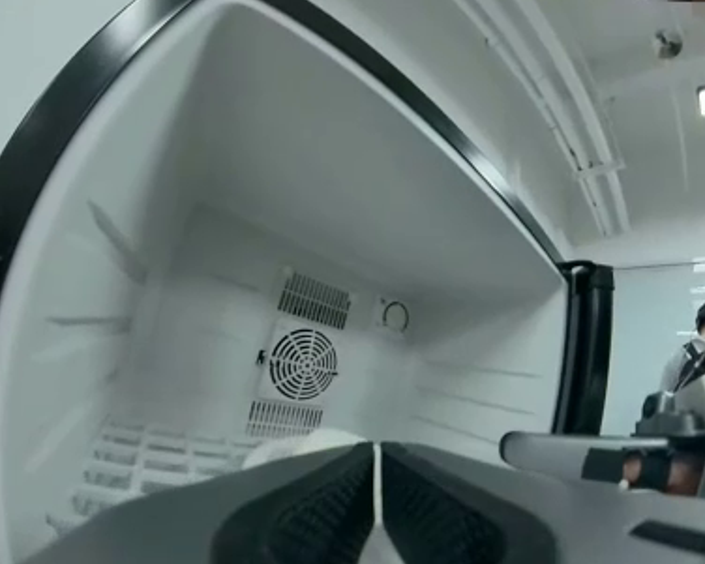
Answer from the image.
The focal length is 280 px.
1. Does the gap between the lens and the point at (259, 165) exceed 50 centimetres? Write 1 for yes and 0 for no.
0
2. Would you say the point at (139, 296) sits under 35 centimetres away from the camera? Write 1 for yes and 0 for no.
1
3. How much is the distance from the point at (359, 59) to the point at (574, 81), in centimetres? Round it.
182 centimetres.
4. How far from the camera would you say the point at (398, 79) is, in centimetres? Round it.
14 centimetres.
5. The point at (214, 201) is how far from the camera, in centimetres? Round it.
26 centimetres.
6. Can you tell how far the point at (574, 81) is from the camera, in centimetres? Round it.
110 centimetres.
